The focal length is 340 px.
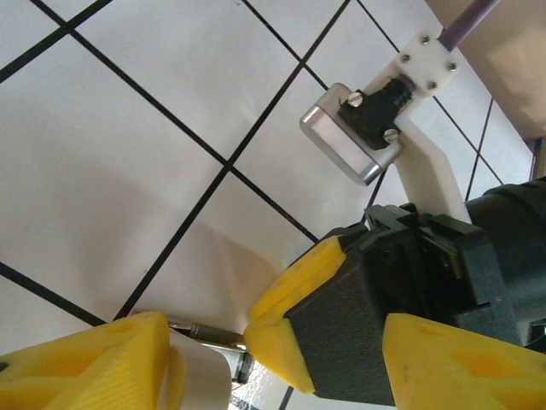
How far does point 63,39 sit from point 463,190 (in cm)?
32.6

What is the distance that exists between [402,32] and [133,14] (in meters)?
0.24

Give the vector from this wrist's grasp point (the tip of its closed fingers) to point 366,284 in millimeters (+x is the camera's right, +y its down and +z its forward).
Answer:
(33, -6, 28)

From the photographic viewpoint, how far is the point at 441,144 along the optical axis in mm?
309

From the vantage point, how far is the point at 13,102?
0.14m

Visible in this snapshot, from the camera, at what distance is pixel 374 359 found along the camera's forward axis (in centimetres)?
12.5

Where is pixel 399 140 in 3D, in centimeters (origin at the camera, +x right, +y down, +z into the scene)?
(5.0, -2.6, 13.1)

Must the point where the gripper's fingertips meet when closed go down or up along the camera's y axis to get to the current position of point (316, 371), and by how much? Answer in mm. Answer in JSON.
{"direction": "down", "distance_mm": 30}

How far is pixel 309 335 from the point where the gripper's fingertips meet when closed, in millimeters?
40

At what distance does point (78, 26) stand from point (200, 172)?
9.0 centimetres

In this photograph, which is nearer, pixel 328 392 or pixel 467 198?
pixel 328 392

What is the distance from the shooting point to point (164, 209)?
0.549 feet

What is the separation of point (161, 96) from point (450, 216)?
149mm

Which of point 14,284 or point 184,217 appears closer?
point 14,284

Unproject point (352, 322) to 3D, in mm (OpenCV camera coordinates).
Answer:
(30, 43, 125)

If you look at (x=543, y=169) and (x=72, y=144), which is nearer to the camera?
(x=72, y=144)

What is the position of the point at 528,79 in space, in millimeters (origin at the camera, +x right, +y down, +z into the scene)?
(319, -158, 414)

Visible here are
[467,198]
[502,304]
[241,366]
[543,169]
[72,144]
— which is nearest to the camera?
[502,304]

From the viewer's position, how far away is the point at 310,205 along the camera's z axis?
0.709ft

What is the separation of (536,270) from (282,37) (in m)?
0.20

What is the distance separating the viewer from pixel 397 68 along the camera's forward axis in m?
0.12

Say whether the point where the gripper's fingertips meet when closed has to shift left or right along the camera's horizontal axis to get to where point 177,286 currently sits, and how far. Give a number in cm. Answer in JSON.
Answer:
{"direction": "left", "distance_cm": 4.7}

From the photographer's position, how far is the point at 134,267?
0.16 m

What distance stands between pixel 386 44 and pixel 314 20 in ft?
0.26

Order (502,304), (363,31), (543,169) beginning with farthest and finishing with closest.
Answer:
(543,169) → (363,31) → (502,304)

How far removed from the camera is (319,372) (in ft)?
0.43

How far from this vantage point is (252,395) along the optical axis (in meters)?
0.17
